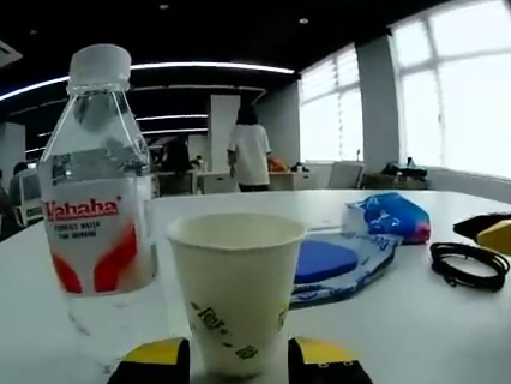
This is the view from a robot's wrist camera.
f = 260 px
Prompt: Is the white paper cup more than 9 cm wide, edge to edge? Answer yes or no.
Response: No.

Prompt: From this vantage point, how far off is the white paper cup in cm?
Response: 10.1

